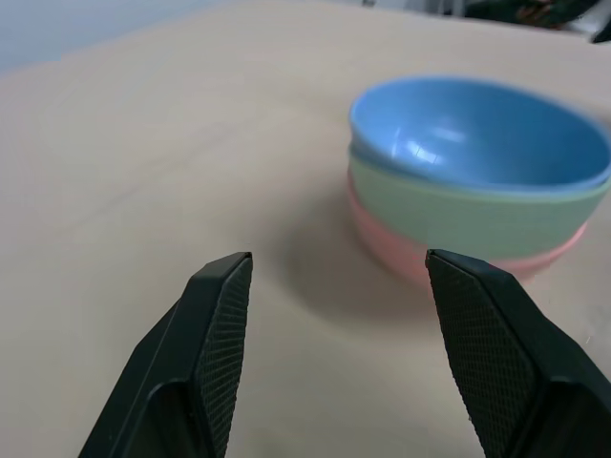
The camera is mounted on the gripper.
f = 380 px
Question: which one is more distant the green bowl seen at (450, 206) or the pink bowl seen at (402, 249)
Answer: The pink bowl.

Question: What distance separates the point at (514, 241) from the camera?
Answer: 172 millimetres.

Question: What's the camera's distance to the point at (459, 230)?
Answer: 172 millimetres.

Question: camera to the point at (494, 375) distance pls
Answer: 67 millimetres.

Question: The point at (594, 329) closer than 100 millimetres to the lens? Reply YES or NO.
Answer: NO.

